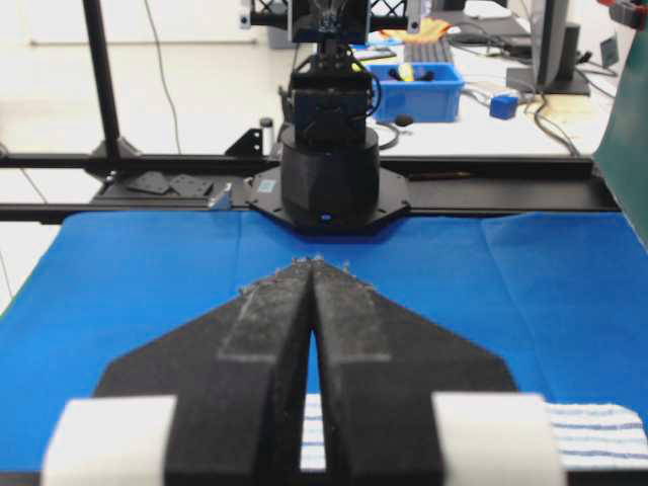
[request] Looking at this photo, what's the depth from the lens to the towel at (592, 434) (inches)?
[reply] Approximately 19.9 inches.
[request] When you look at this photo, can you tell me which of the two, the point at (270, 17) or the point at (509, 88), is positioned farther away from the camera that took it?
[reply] The point at (509, 88).
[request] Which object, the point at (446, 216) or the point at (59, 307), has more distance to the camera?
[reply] The point at (446, 216).
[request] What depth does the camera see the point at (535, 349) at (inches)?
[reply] Approximately 23.4 inches.
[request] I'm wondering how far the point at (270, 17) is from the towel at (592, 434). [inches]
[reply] Approximately 19.5 inches.
